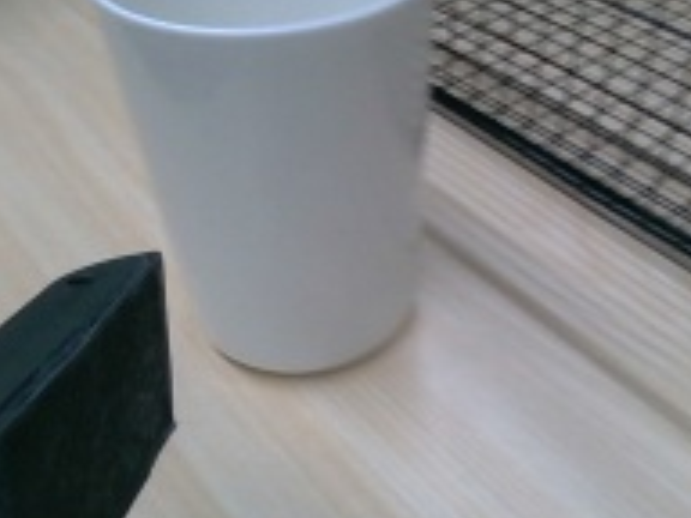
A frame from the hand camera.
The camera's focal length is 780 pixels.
[request] how far the point at (44, 487) from the point at (228, 131)
(in inches) Round it. Tell me briefly.
[reply] 4 in
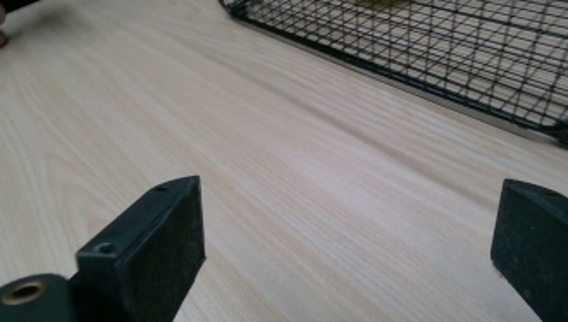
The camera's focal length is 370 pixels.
[request] how far the point at (11, 24) from the point at (74, 235)
(in inches) Round it. Tell me briefly.
[reply] 16 in
